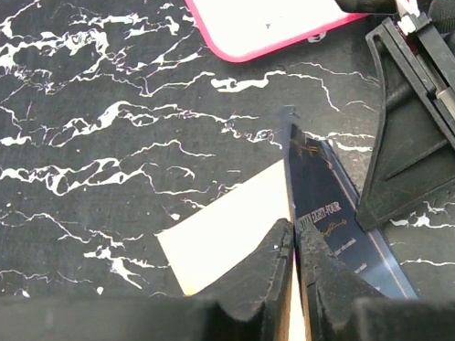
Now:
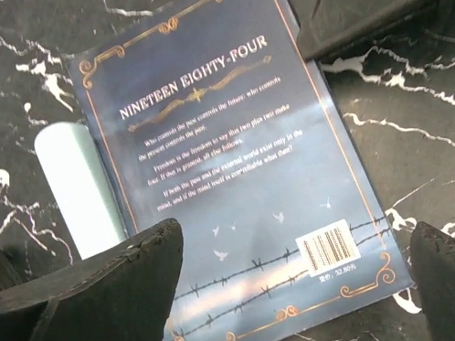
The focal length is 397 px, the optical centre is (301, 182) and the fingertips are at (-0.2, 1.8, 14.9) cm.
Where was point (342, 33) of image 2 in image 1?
[395, 209]
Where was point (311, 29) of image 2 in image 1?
[368, 208]
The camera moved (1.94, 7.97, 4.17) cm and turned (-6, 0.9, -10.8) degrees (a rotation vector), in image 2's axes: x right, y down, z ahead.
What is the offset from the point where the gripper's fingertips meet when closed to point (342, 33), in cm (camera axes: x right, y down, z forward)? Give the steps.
Same point in image 1: (395, 209)
Lens distortion: small
With the camera's turn undone = (395, 209) rotated by (6, -0.9, 10.8) degrees = (385, 184)
Disparity in y = 184 − 33 = 151 px
Pixels from centre = 184 − 182 = 2 px
Depth = (focal length × move down − pixels from centre × move ahead) / disparity = (397 × 7.97 − 2 × 4.17) / 151 = (3164.09 − 8.34) / 151 = 3155.75 / 151 = 20.9 cm
Right of the camera = (x − centre x) × depth / focal length = (342 − 301) × 20.9 / 397 = 2.2 cm
Down from the camera = (y − centre y) × depth / focal length = (33 − 182) × 20.9 / 397 = -7.8 cm
Offset = (right, down, depth) − fingertips = (2.2, -7.8, 20.9) − (-0.2, 1.8, 14.9) = (2.4, -9.6, 6.0) cm
Would the fingertips close on that exact spot? no
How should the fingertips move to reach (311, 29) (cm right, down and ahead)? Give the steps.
Same point in image 1: (368, 208)
Lens distortion: small
With the camera's turn undone = (368, 208) rotated by (6, -0.9, 10.8) degrees = (359, 178)
Disparity in y = 178 − 29 = 149 px
Pixels from centre = 178 − 182 = -4 px
Depth = (focal length × move down − pixels from centre × move ahead) / disparity = (397 × 7.97 − (-4) × 4.17) / 149 = (3164.09 − (-16.68)) / 149 = 3180.77 / 149 = 21.3 cm
Right of the camera = (x − centre x) × depth / focal length = (311 − 301) × 21.3 / 397 = 0.5 cm
Down from the camera = (y − centre y) × depth / focal length = (29 − 182) × 21.3 / 397 = -8.2 cm
Offset = (right, down, depth) − fingertips = (0.5, -8.2, 21.3) − (-0.2, 1.8, 14.9) = (0.7, -10.0, 6.4) cm
Would the fingertips close on that exact spot? no
